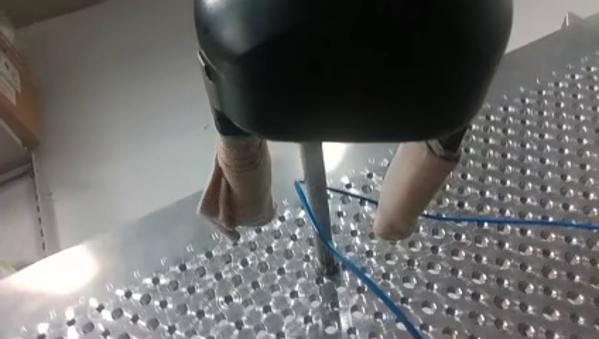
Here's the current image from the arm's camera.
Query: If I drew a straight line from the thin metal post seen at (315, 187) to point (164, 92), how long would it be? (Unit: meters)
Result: 1.473 m
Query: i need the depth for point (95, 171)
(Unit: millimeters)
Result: 1343 mm
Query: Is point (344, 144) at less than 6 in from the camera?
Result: no
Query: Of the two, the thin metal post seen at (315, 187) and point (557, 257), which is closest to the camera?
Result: the thin metal post seen at (315, 187)
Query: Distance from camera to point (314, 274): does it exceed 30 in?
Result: no
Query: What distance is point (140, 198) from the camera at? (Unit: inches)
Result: 49.8 in
